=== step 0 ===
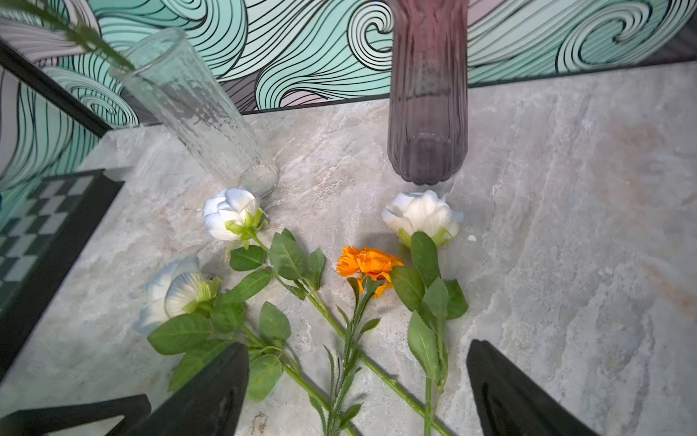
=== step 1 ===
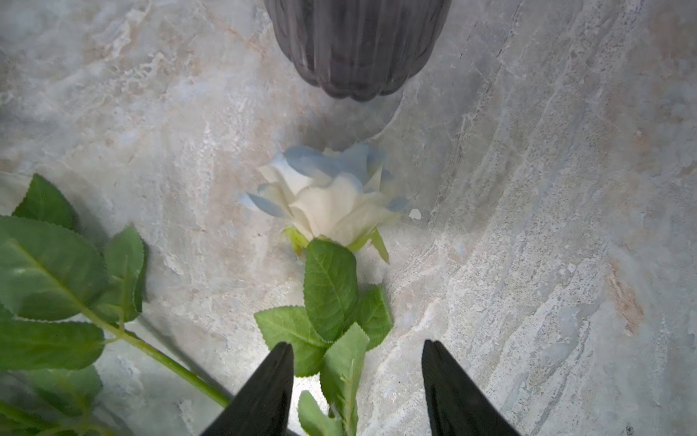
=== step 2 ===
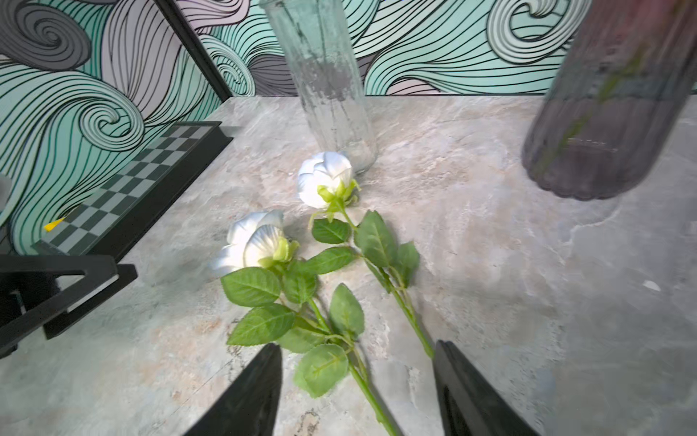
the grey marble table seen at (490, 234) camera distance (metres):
0.24
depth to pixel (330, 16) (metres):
0.22
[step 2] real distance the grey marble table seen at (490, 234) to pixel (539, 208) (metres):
0.06
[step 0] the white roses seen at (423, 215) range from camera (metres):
0.25
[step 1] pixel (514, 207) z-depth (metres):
0.18
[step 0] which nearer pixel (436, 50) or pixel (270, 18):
pixel (436, 50)
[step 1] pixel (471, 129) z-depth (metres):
0.17
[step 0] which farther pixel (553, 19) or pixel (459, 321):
pixel (553, 19)
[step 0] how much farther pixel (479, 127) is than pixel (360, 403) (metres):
0.12
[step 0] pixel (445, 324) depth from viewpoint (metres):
0.23
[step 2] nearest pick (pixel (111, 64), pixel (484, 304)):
pixel (484, 304)
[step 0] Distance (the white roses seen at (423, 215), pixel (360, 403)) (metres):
0.18
